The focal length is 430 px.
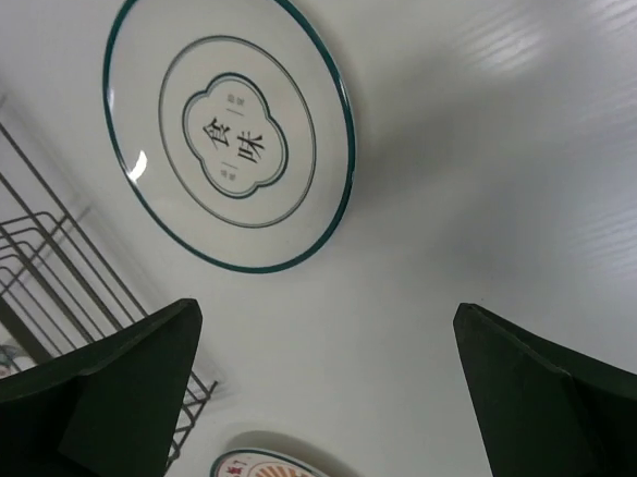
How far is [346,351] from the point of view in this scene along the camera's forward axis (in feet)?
1.00

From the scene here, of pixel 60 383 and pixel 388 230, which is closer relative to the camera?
pixel 60 383

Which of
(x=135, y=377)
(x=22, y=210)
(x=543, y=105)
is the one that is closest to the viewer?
(x=135, y=377)

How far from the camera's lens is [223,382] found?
1.275 feet

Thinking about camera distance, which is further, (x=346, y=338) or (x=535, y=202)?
(x=346, y=338)

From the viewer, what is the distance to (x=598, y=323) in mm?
219

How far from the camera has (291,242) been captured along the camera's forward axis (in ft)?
0.94

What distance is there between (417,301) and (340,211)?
7.3cm

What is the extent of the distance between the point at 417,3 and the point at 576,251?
0.469ft

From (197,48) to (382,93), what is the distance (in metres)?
0.12

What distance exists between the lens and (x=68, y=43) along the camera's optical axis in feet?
1.00

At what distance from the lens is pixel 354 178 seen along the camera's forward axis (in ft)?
0.82

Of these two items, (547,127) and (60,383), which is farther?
(547,127)

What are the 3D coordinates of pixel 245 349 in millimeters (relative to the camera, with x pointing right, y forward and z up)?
(-60, 355, -92)

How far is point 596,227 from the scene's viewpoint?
0.20 metres

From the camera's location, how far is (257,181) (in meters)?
0.28

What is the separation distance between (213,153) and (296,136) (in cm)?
6.5

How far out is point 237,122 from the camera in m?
0.27

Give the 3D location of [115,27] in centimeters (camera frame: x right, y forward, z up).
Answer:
(-13.0, 28.2, 13.6)

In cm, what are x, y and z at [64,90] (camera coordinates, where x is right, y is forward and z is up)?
(-18.9, 32.6, 11.0)

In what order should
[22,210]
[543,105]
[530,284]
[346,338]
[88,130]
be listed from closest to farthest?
[543,105]
[530,284]
[346,338]
[88,130]
[22,210]

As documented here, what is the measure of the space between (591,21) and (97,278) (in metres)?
0.42

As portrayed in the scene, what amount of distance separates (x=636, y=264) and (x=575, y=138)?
69 millimetres
